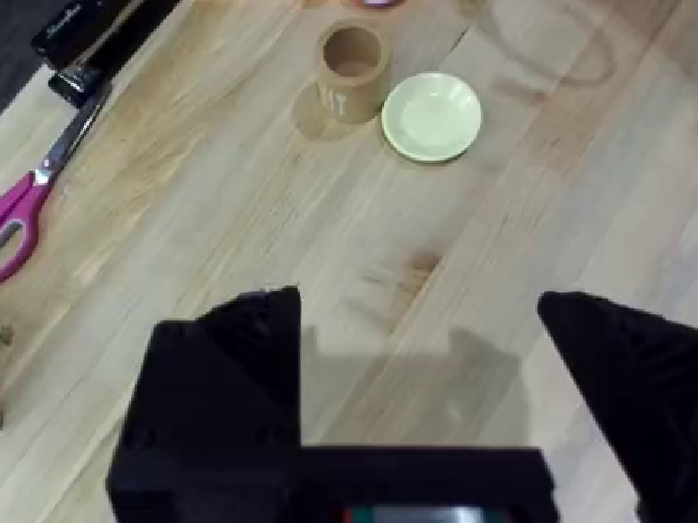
the depth at the point at (559, 192)?
a. 23.3 centimetres b. 12.6 centimetres c. 80.2 centimetres d. 43.2 centimetres
=> d
the depth at the point at (153, 247)?
a. 25.8 centimetres b. 42.9 centimetres
=> b
the depth at the point at (477, 413)?
a. 84.8 centimetres b. 39.3 centimetres c. 183.0 centimetres d. 18.2 centimetres
=> b
the depth at the point at (192, 127)?
a. 76.2 centimetres b. 45.5 centimetres
=> b
the depth at the point at (559, 98)?
a. 45.2 centimetres b. 10.3 centimetres c. 94.6 centimetres d. 21.6 centimetres
=> a
the depth at the point at (438, 375)?
a. 19.6 centimetres b. 57.1 centimetres c. 28.0 centimetres d. 40.0 centimetres
=> d
I'd like the distance from the camera to the point at (128, 301).
a. 91.3 centimetres b. 19.2 centimetres c. 8.8 centimetres d. 41.9 centimetres
=> d
